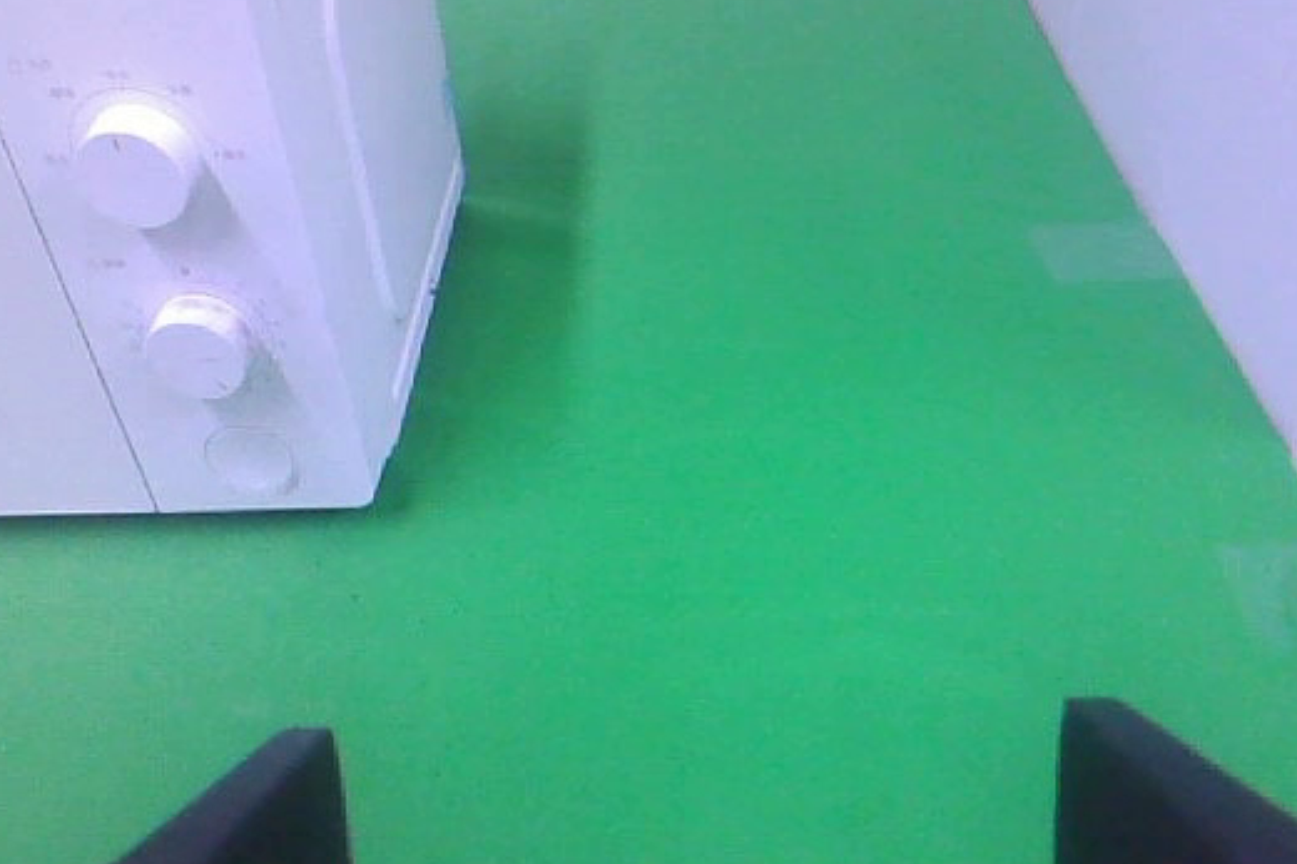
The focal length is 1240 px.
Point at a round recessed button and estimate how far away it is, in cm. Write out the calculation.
Pixel: (250, 456)
Opposite edges: (207, 461), (292, 461)
Apparent size = 292 - 207 = 85 px
Real size ≈ 3.4 cm
Depth = focal length × real size / apparent size = 1240 × 3.4 / 85 = 49.6 cm
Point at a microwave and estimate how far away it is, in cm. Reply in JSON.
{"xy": [177, 163], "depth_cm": 40.8}
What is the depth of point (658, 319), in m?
0.653
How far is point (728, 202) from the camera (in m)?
0.737
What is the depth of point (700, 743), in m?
0.459
